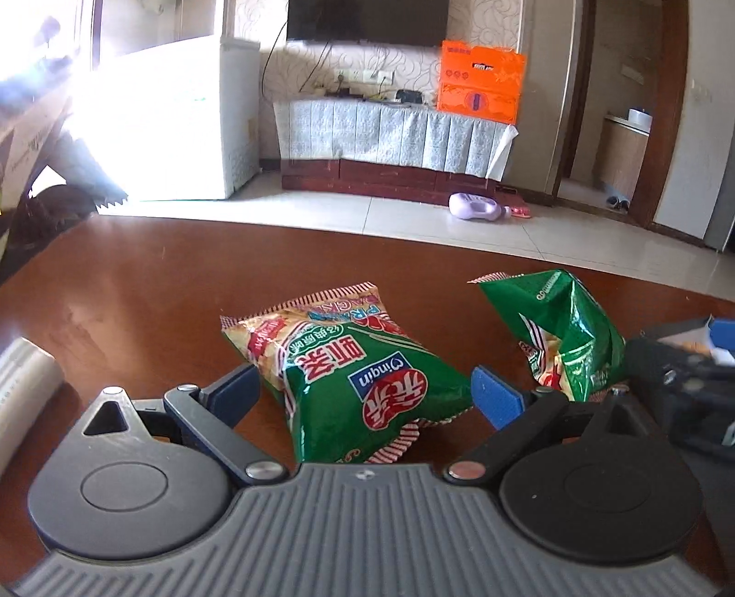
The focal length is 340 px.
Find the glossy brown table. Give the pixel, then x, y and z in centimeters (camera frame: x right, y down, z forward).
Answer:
(161, 294), at (-19.6, 0.6, 29.2)

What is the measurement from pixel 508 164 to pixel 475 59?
2.787 feet

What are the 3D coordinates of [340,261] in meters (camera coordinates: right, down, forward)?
(-0.025, -0.028, 0.364)

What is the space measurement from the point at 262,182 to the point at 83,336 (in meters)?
1.975

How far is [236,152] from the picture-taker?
176.9cm

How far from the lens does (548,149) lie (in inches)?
75.34

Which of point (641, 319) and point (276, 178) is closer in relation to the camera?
point (641, 319)

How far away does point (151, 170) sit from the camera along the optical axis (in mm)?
1653

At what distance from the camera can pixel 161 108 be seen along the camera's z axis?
1430 millimetres

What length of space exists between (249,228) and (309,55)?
2.005 meters

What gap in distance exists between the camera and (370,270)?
0.353 metres

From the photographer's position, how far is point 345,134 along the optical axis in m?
1.691

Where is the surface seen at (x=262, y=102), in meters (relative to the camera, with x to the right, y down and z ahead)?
(-0.689, -1.264, 2.015)

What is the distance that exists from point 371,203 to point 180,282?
1.575 m

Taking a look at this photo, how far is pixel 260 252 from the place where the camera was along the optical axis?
369 mm

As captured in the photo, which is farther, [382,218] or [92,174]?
[382,218]

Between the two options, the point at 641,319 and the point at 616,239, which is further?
the point at 616,239

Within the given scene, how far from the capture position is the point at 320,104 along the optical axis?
1.605m
